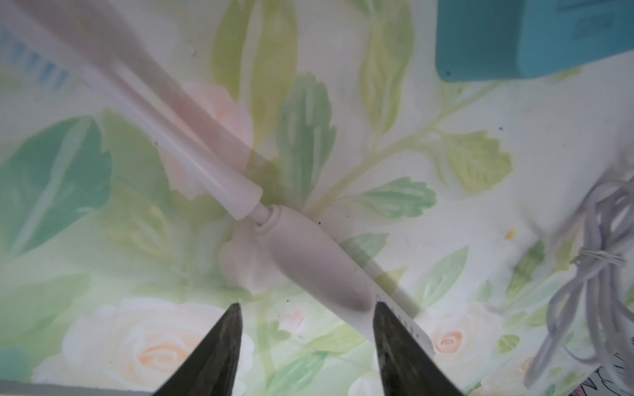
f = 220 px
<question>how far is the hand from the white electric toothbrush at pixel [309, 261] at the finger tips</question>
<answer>0.03 m.</answer>
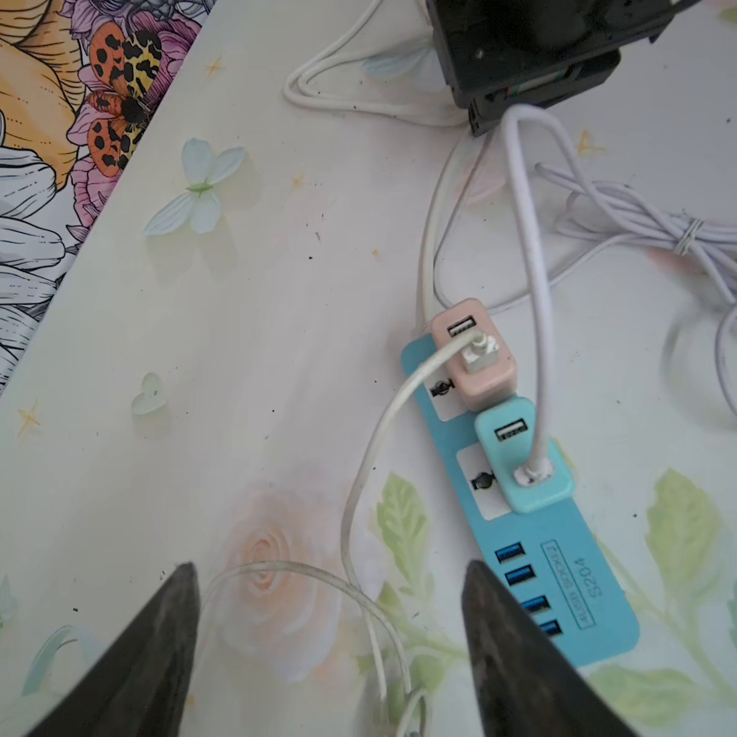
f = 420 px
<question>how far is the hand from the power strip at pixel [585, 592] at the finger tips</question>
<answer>0.15 m.</answer>
